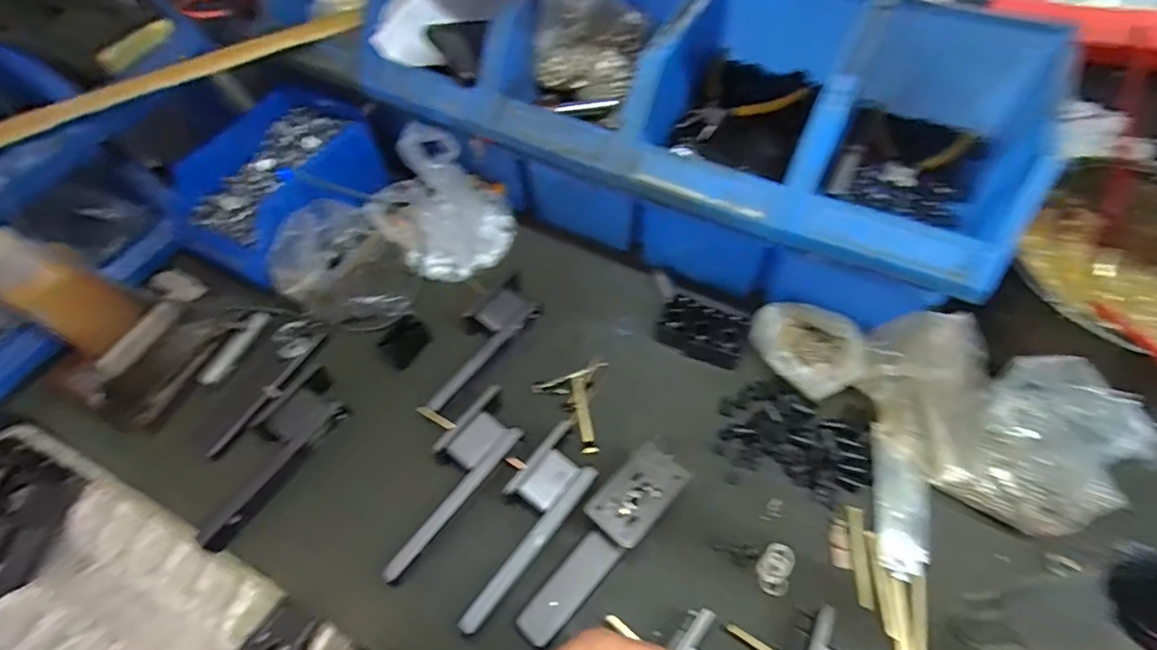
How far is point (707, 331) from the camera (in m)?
0.575
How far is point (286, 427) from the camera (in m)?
0.528
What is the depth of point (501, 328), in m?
0.574
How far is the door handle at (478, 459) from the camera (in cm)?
50.7
